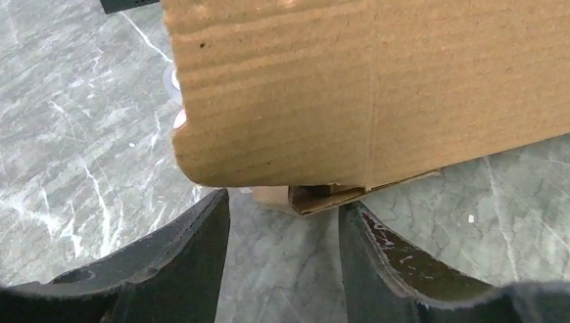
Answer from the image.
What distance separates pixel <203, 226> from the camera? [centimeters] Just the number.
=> 11.1
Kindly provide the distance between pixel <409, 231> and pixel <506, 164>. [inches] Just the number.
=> 2.6
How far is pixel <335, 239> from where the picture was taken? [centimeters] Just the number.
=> 19.1
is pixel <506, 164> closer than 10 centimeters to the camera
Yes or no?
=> No.
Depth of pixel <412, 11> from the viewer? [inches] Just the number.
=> 3.7
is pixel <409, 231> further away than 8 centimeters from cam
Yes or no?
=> Yes.
